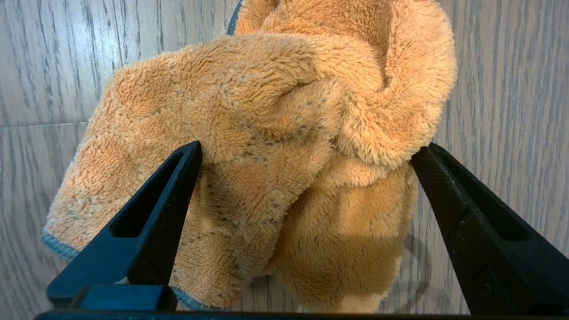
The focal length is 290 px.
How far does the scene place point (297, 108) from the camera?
9.8cm

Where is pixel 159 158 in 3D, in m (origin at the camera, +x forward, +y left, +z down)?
(0.118, 0.050, 0.000)

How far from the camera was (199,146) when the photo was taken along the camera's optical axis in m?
0.114

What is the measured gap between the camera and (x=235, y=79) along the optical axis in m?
0.105

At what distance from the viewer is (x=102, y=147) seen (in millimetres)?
118

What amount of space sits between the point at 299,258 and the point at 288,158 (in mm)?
44

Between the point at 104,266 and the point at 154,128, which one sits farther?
the point at 154,128

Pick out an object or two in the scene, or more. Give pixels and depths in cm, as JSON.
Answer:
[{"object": "cloth", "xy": [267, 134], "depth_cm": 10.5}]

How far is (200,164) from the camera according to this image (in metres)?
0.114

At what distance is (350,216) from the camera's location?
0.112 meters

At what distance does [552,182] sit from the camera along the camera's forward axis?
165mm

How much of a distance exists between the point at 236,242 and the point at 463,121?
14.1 cm

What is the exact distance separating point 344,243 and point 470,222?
4.6 cm

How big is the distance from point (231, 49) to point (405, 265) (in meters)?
0.150

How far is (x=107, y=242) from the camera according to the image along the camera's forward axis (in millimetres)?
72

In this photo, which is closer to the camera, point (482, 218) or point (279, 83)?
point (482, 218)

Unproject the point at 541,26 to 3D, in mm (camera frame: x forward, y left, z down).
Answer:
(155, -147, -74)

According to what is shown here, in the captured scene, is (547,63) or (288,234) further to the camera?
(547,63)
